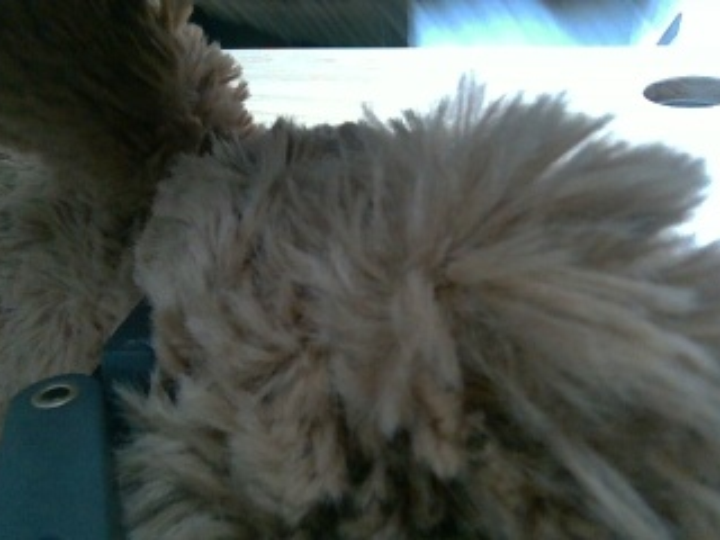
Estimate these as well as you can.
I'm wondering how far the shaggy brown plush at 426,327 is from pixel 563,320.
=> 1.6 cm or so.
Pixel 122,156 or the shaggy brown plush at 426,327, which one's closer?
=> The shaggy brown plush at 426,327 is closer to the camera.
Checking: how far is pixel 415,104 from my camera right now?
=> Somewhere near 38.3 cm.
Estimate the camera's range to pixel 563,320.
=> Depth: 6.0 cm.
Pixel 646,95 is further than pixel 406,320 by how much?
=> Approximately 26.9 cm.
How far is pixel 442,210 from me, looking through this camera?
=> 7.0 cm or so.
